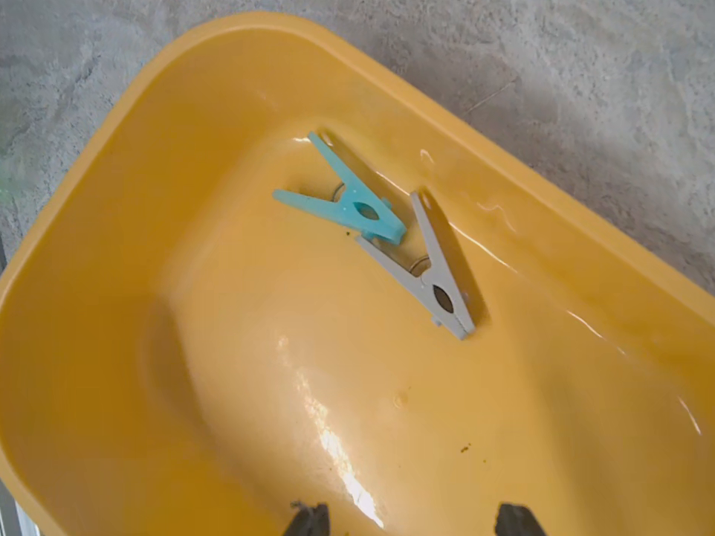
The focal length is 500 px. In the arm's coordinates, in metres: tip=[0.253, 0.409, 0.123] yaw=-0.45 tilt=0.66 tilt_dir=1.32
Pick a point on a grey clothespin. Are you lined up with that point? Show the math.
Grey clothespin: at (441, 285)
Spot straight below the gripper: (455, 429)
Offset right in the picture ≈ -0.005 m
Offset up in the picture ≈ 0.051 m
Picture right, in the arm's axes = (cos(yaw), sin(yaw)) = (cos(-0.45), sin(-0.45)) = (0.900, -0.435)
Picture up, in the arm's axes = (-sin(yaw), cos(yaw)) = (0.435, 0.900)
Move = offset right × picture right + offset up × picture up = -0.005 × (0.900, -0.435) + 0.051 × (0.435, 0.900) = (0.018, 0.048) m
Target = tip + move = (0.253, 0.409) + (0.018, 0.048) = (0.271, 0.457) m
Distance to move = √(0.018² + 0.048²) = 0.051 m
Lined up (within 0.02 m)? 0.051 ≥ 0.02, so no
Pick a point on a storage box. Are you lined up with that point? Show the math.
Storage box: at (230, 29)
Spot straight below the gripper: (455, 429)
Offset right in the picture ≈ -0.066 m
Offset up in the picture ≈ 0.123 m
Picture right, in the arm's axes = (cos(yaw), sin(yaw)) = (cos(-0.45), sin(-0.45)) = (0.900, -0.435)
Picture up, in the arm's axes = (-sin(yaw), cos(yaw)) = (0.435, 0.900)
Move = offset right × picture right + offset up × picture up = -0.066 × (0.900, -0.435) + 0.123 × (0.435, 0.900) = (-0.006, 0.139) m
Target = tip + move = (0.253, 0.409) + (-0.006, 0.139) = (0.247, 0.548) m
Distance to move = √((-0.006)² + 0.139²) = 0.139 m
Lined up (within 0.02 m)? 0.139 ≥ 0.02, so no
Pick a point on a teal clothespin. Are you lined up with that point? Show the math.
Teal clothespin: at (357, 204)
Spot straight below the gripper: (455, 429)
Offset right in the picture ≈ -0.040 m
Offset up in the picture ≈ 0.082 m
Picture right, in the arm's axes = (cos(yaw), sin(yaw)) = (cos(-0.45), sin(-0.45)) = (0.900, -0.435)
Picture up, in the arm's axes = (-sin(yaw), cos(yaw)) = (0.435, 0.900)
Move = offset right × picture right + offset up × picture up = -0.040 × (0.900, -0.435) + 0.082 × (0.435, 0.900) = (0.000, 0.091) m
Target = tip + move = (0.253, 0.409) + (0.000, 0.091) = (0.253, 0.500) m
Distance to move = √(0.000² + 0.091²) = 0.091 m
Lined up (within 0.02 m)? 0.091 ≥ 0.02, so no
